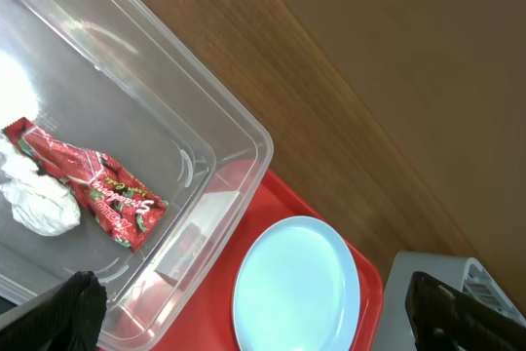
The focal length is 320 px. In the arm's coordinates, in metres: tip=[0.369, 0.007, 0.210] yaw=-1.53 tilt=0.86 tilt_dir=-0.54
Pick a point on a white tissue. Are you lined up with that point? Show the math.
White tissue: at (46, 210)
Going straight down, the gripper lands at: (117, 262)
Gap right in the image: about -0.059 m
Gap up in the image: about 0.037 m
Image right, in the arm's axes = (cos(yaw), sin(yaw)) = (cos(-1.53), sin(-1.53)) = (0.041, -0.999)
Image up, in the arm's axes = (-sin(yaw), cos(yaw)) = (0.999, 0.041)
Move = gap right * image right + gap up * image up = -0.059 * (0.041, -0.999) + 0.037 * (0.999, 0.041) = (0.035, 0.060) m
Goal = tip + move = (0.369, 0.007) + (0.035, 0.060) = (0.404, 0.067) m
Distance to move = sqrt(0.035^2 + 0.060^2) = 0.069 m
Lined up (within 0.02 m)? 0.069 >= 0.02, so no
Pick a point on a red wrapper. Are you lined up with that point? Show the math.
Red wrapper: at (111, 194)
Going straight down, the gripper lands at: (117, 262)
Gap right in the image: about -0.014 m
Gap up in the image: about 0.057 m
Image right, in the arm's axes = (cos(yaw), sin(yaw)) = (cos(-1.53), sin(-1.53)) = (0.041, -0.999)
Image up, in the arm's axes = (-sin(yaw), cos(yaw)) = (0.999, 0.041)
Move = gap right * image right + gap up * image up = -0.014 * (0.041, -0.999) + 0.057 * (0.999, 0.041) = (0.056, 0.016) m
Goal = tip + move = (0.369, 0.007) + (0.056, 0.016) = (0.425, 0.023) m
Distance to move = sqrt(0.056^2 + 0.016^2) = 0.058 m
Lined up (within 0.02 m)? 0.058 >= 0.02, so no
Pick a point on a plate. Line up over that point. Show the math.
Plate: at (295, 306)
Going straight down, the gripper lands at: (117, 262)
Gap right in the image: about 0.201 m
Gap up in the image: about -0.051 m
Image right, in the arm's axes = (cos(yaw), sin(yaw)) = (cos(-1.53), sin(-1.53)) = (0.041, -0.999)
Image up, in the arm's axes = (-sin(yaw), cos(yaw)) = (0.999, 0.041)
Move = gap right * image right + gap up * image up = 0.201 * (0.041, -0.999) + (-0.051) * (0.999, 0.041) = (-0.043, -0.203) m
Goal = tip + move = (0.369, 0.007) + (-0.043, -0.203) = (0.326, -0.196) m
Distance to move = sqrt((-0.043)^2 + (-0.203)^2) = 0.208 m
Lined up already (within 0.02 m)? 0.208 >= 0.02, so no
